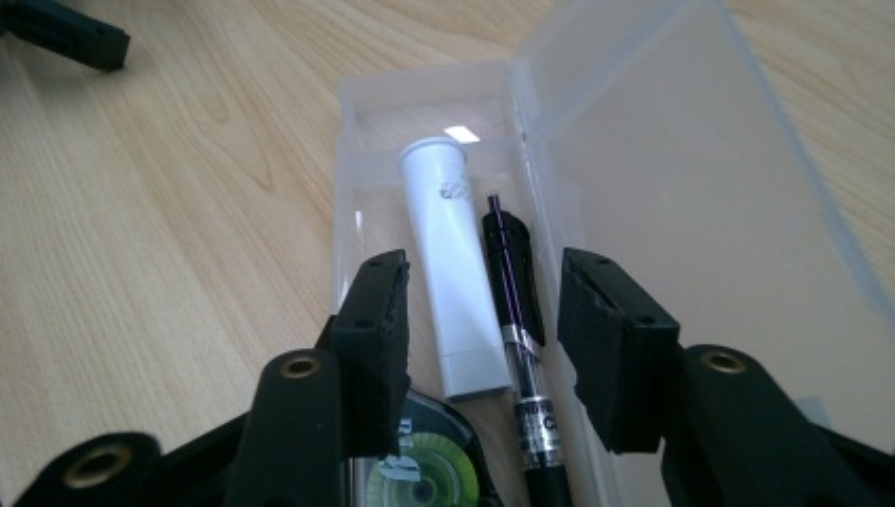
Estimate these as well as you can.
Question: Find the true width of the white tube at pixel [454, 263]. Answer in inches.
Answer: ~0.8 in

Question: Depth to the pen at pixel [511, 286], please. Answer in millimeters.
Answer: ~156 mm

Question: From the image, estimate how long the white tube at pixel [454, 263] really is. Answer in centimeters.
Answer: ~8.7 cm

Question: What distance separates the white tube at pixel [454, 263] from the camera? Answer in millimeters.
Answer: ~150 mm

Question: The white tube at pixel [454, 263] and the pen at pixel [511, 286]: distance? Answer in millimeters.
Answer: ~22 mm

